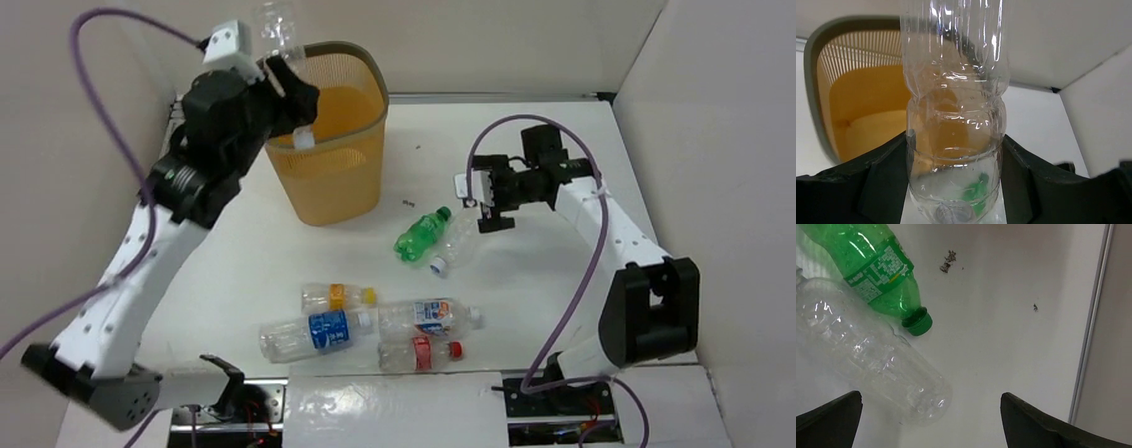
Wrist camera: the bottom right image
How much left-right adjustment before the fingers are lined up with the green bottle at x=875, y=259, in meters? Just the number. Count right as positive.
-0.048
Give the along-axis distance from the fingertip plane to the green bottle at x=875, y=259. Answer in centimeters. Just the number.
11.5
